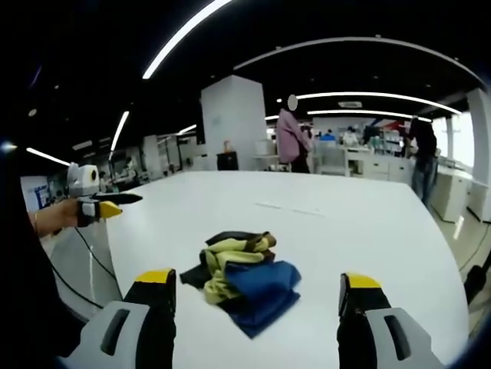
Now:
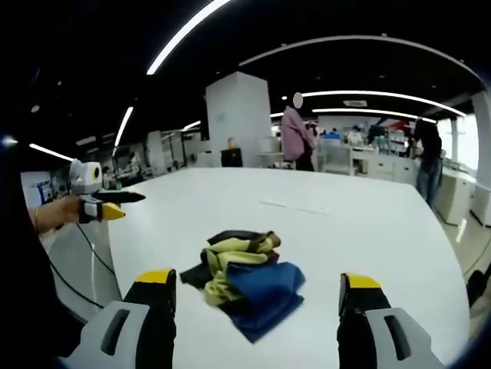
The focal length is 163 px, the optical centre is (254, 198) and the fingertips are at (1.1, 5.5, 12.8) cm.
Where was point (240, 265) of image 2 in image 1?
[237, 264]
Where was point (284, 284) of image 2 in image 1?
[280, 281]
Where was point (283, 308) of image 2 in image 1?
[280, 305]
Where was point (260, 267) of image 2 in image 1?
[257, 265]
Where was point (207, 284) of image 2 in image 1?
[206, 284]
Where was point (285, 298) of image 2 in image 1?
[282, 295]
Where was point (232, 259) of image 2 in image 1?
[229, 258]
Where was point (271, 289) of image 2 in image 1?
[267, 287]
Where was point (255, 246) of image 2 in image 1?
[252, 246]
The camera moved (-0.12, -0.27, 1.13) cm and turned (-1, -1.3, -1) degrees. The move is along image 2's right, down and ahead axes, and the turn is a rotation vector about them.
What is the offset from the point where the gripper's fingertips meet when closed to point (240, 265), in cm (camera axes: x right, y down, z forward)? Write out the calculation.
In image 1: (237, 264)
Lens distortion: small
Corrected for the turn = (237, 264) rotated by (1, 1.3, 1) degrees = (240, 260)
Parallax in y = 260 - 265 = -5 px, too small to triangulate
Depth ~ 23.7 cm
Right of the camera ~ -2.3 cm
Down from the camera ~ 10.3 cm
Offset = (right, down, depth) - fingertips = (-2.3, 10.3, 23.7) - (1.1, 5.5, 12.8) = (-3.4, 4.8, 10.9) cm
Would the fingertips close on that exact spot? no
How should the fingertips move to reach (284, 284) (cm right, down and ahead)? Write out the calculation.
In image 1: (280, 281)
Lens distortion: too large to triangulate
Depth ~ 22.2 cm
Right of the camera ~ 4.5 cm
Down from the camera ~ 13.1 cm
Offset = (right, down, depth) - fingertips = (4.5, 13.1, 22.2) - (1.1, 5.5, 12.8) = (3.4, 7.6, 9.4) cm
Would the fingertips close on that exact spot? no
